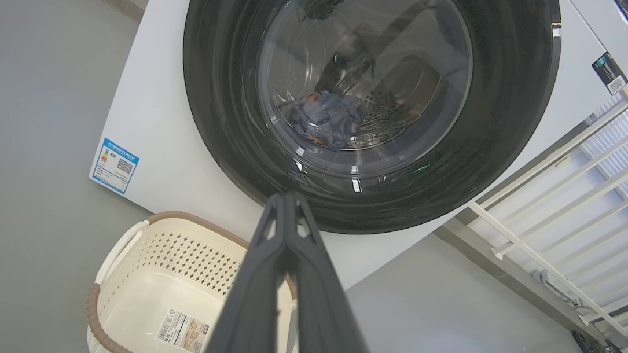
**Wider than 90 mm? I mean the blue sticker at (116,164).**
no

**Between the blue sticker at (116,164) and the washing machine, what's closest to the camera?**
the washing machine

